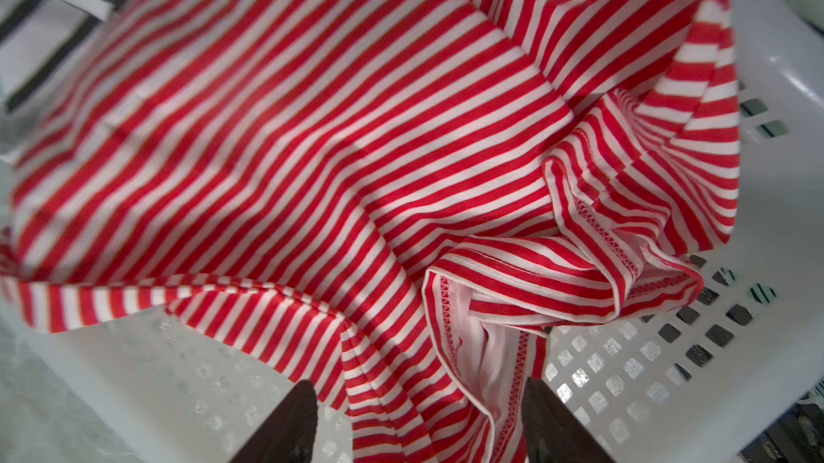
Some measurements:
The gripper's remaining advance to be level with the striped cloth at (393, 152) is 8.9 centimetres.
The tool-frame vertical offset from the gripper line to the striped cloth at (393, 152) comes out to 4.1 centimetres up.
From the end effector fingertips to the white perforated plastic basket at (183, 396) it is 12.2 centimetres.
Relative to the jaws, the side-to-side position of the striped cloth at (393, 152) is 0.8 centimetres left.
